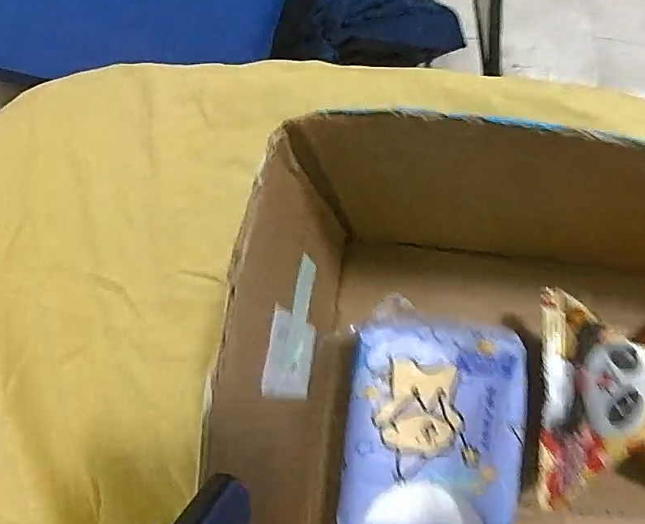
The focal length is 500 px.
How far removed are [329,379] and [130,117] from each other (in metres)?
0.232

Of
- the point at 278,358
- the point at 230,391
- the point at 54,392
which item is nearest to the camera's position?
the point at 230,391

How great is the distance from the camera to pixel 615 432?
147 millimetres

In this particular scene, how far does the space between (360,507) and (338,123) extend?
0.490 ft

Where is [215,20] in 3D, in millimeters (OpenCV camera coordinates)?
(-151, -302, 559)

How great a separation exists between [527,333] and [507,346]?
3.1 centimetres

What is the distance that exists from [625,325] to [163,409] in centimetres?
24.6

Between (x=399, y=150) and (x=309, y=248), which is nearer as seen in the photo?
(x=399, y=150)

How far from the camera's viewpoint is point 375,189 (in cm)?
19.4

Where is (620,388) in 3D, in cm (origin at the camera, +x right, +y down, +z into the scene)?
(10.9, 4.6, 15.2)

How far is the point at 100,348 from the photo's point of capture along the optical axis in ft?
0.897

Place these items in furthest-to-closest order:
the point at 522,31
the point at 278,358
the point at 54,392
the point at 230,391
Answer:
1. the point at 522,31
2. the point at 54,392
3. the point at 278,358
4. the point at 230,391

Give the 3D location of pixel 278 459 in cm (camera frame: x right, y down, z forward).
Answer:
(-2.0, 7.6, 18.2)

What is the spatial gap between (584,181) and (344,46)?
567 millimetres

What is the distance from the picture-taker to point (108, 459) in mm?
254

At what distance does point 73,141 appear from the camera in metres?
0.328

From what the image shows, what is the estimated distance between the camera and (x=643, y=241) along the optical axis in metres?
0.173

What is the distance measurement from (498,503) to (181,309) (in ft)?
0.625

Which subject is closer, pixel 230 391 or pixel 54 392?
pixel 230 391

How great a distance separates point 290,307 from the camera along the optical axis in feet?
0.618

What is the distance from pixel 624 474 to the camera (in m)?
0.185

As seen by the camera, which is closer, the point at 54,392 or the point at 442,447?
the point at 442,447

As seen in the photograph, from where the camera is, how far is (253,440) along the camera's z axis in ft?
0.540
